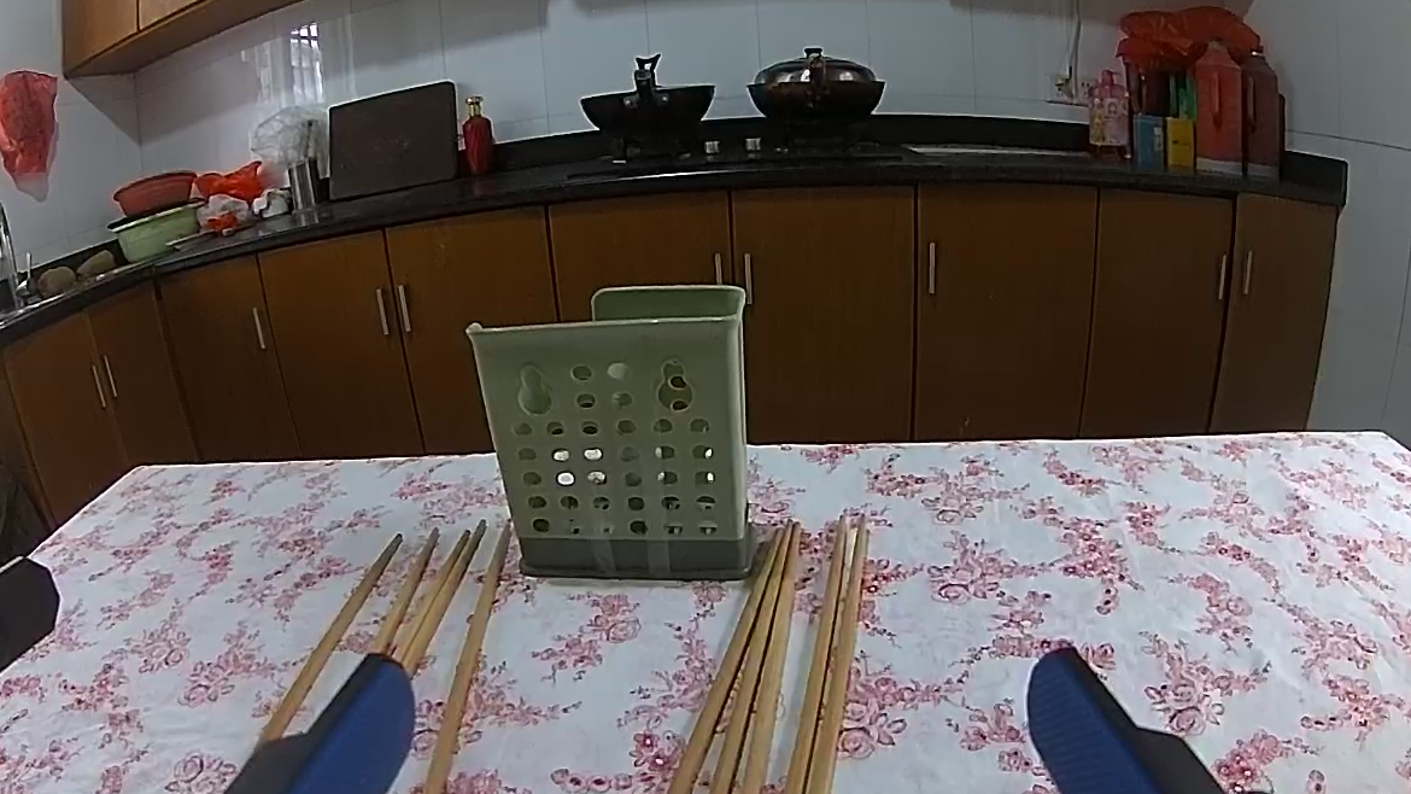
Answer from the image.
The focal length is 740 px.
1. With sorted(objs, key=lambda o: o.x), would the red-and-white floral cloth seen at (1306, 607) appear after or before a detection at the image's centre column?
After
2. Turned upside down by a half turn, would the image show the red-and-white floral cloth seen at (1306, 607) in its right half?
No
